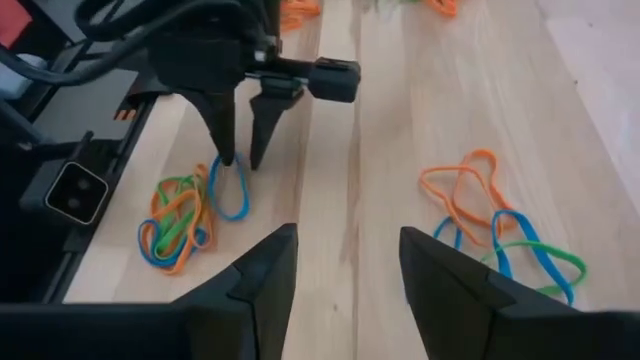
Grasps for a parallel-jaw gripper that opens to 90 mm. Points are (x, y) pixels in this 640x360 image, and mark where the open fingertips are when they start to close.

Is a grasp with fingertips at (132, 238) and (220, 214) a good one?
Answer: Yes

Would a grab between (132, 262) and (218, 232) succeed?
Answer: Yes

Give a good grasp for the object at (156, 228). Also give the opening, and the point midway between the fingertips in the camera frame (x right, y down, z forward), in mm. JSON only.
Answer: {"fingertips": [[134, 231], [220, 207]], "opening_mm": 76, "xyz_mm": [-121, 32, 269]}

